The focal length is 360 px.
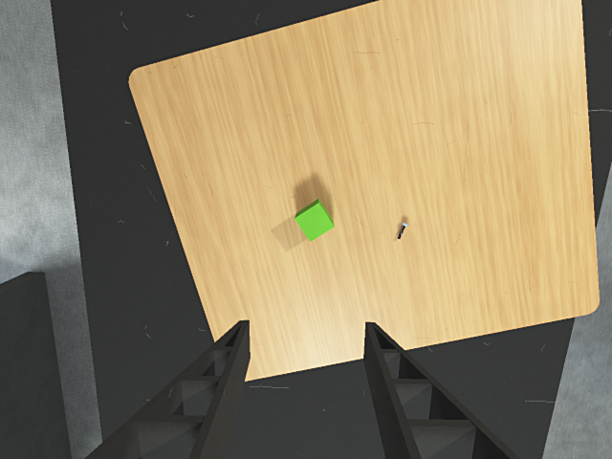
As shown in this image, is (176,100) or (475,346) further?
(475,346)

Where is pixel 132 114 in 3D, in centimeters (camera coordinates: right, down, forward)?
(-16.5, -11.0, 34.3)

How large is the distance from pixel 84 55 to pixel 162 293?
239mm

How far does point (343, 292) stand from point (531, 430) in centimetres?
27.5

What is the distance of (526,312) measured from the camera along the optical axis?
1.239 feet

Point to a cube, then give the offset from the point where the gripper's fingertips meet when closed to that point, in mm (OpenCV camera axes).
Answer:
[314, 220], offset (7, -45, 215)

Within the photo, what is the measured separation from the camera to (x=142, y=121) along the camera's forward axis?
34.4 cm

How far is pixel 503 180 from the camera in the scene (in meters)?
0.35

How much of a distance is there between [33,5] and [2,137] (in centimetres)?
40.8

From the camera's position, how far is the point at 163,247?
1.228 ft

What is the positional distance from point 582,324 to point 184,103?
4.761ft

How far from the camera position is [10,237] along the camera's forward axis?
1219 millimetres

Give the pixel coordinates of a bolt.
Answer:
(403, 229)

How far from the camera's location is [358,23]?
1.044ft

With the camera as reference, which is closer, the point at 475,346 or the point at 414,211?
the point at 414,211

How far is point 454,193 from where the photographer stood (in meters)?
0.35

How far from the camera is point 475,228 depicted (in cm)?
35.8

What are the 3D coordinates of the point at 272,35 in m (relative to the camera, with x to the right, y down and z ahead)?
(-0.030, -0.173, 0.323)
